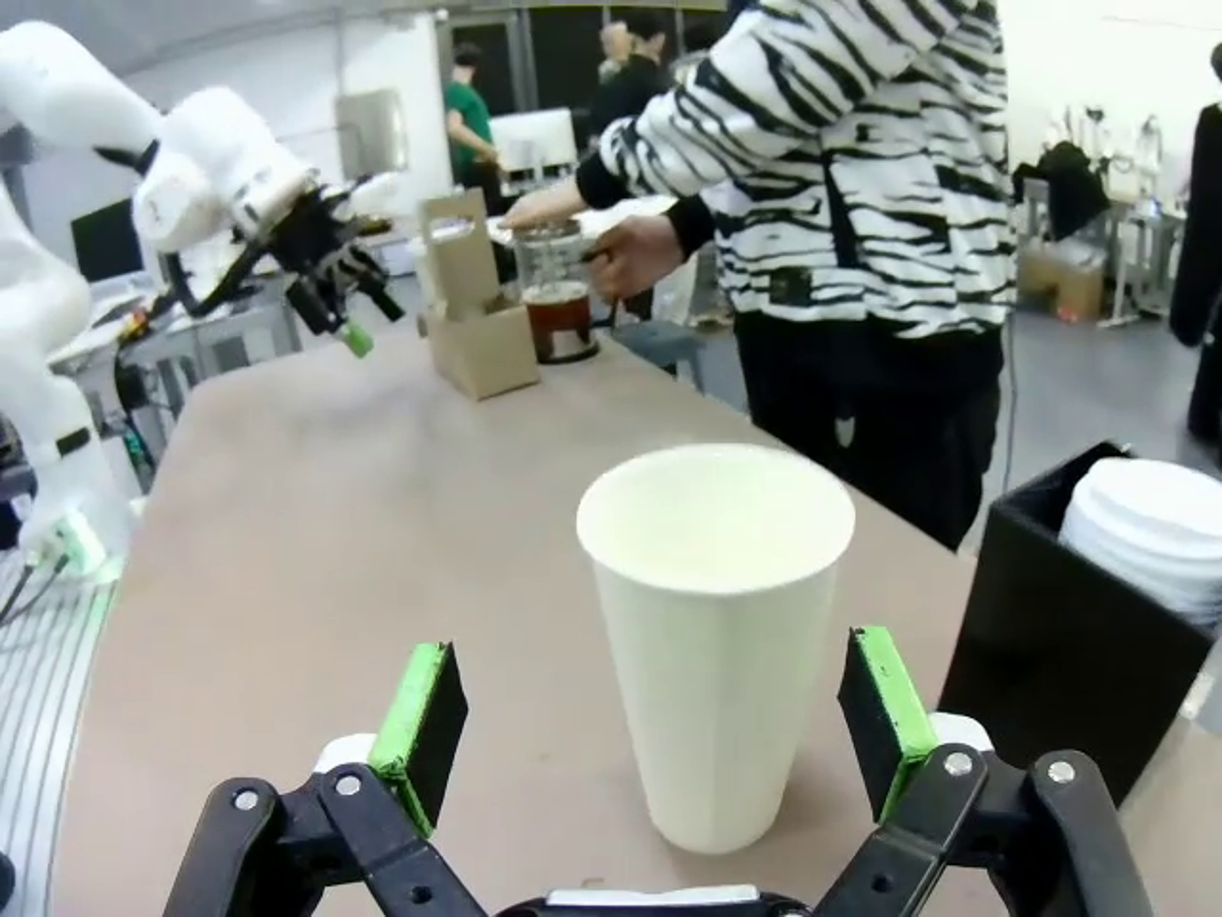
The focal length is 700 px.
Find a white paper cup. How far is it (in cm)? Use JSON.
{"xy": [715, 545], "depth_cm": 26.5}
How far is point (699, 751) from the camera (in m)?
0.226
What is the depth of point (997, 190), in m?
0.553
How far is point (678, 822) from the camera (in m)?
0.261
